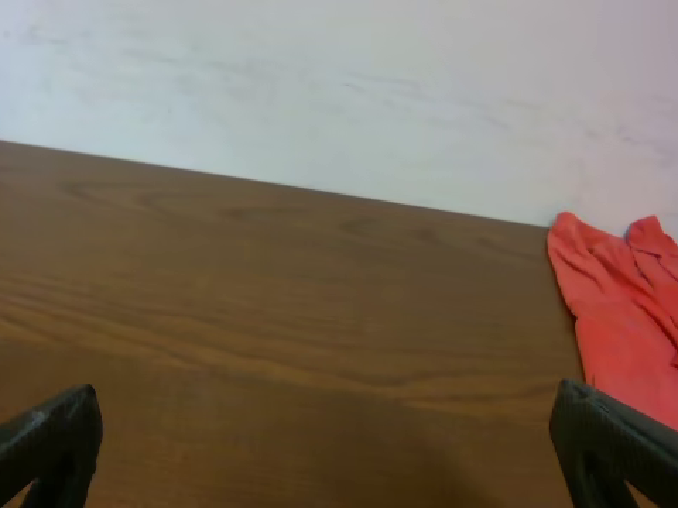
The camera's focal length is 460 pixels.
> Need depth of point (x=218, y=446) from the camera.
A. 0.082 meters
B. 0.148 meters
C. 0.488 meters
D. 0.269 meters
D
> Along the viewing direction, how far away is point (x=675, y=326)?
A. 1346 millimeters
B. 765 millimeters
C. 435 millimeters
C
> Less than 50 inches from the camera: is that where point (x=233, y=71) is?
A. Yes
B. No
A
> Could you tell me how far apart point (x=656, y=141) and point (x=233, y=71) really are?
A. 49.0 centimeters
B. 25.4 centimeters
A
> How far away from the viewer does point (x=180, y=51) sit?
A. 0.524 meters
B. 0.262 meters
A
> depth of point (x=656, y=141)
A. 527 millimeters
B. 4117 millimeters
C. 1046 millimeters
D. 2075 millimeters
A
